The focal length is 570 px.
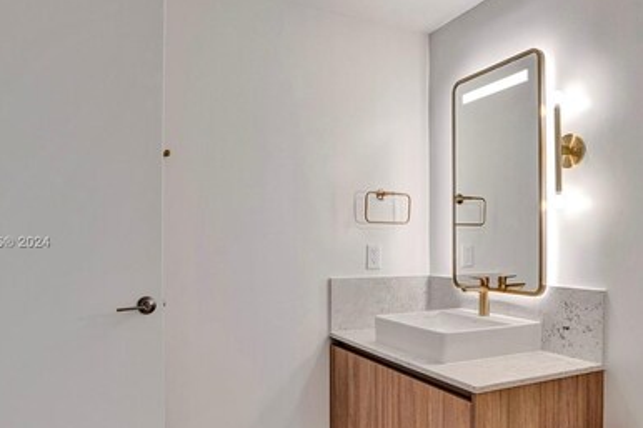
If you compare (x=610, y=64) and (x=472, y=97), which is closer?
(x=610, y=64)

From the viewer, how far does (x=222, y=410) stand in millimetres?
2433

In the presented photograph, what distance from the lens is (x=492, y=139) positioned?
2402mm

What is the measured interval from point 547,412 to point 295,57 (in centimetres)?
182

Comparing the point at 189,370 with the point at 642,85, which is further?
the point at 189,370

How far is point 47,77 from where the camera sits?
2.11 metres

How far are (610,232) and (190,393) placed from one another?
5.77 feet

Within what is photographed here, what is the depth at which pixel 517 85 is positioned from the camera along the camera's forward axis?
226 cm

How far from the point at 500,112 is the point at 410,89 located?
633mm

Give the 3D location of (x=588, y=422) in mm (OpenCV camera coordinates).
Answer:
(923, 719, 1849)

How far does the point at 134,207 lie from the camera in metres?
2.19

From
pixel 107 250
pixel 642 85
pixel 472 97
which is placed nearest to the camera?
pixel 642 85

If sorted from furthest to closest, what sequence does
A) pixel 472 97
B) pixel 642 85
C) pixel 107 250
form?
1. pixel 472 97
2. pixel 107 250
3. pixel 642 85

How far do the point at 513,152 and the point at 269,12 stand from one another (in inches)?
48.7

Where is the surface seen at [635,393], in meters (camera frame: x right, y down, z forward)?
(1.03, 0.59, 1.75)

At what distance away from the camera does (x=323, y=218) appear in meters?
2.65

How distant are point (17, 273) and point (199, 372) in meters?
0.79

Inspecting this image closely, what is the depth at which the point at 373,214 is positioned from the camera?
2741mm

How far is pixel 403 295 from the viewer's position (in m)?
2.78

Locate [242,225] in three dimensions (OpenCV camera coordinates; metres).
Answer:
(-0.34, 0.05, 2.49)

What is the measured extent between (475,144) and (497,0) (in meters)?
0.61

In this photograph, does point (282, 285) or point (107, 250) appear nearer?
point (107, 250)

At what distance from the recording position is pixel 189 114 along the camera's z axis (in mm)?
2423
